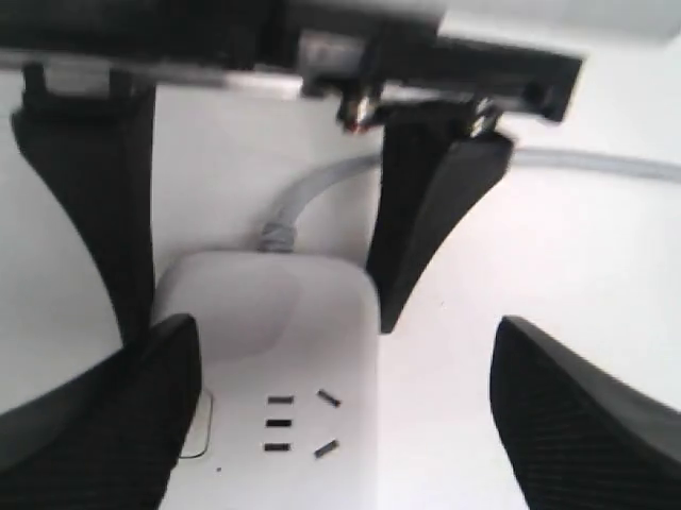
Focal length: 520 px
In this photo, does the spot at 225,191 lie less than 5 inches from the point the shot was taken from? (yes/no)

no

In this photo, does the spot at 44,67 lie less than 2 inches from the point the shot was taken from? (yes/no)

no

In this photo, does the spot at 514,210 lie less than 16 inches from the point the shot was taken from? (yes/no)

yes

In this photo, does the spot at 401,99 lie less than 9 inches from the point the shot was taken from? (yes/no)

yes

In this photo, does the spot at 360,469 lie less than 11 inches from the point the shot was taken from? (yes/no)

yes

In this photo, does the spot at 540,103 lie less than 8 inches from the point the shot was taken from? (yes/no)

yes

